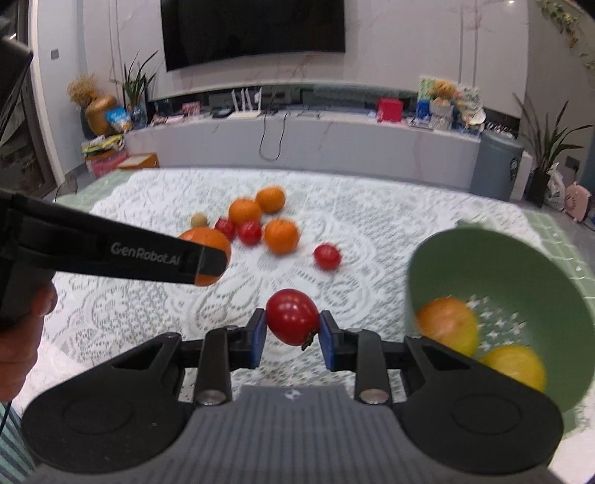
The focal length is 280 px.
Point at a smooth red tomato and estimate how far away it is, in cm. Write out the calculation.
Position in the image: (292, 316)
Endpoints: (271, 296), (310, 335)
Apparent span = sqrt((310 - 271)^2 + (335 - 296)^2) = 55 px
Real span ≈ 2.8 cm
Distance = focal length * real span / apparent span = 280 * 2.8 / 55 = 14.3 cm
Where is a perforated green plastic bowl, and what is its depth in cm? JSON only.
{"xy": [521, 260], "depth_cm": 22.0}
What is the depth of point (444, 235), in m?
0.233
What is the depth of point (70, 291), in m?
0.299
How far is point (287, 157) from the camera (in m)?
1.604
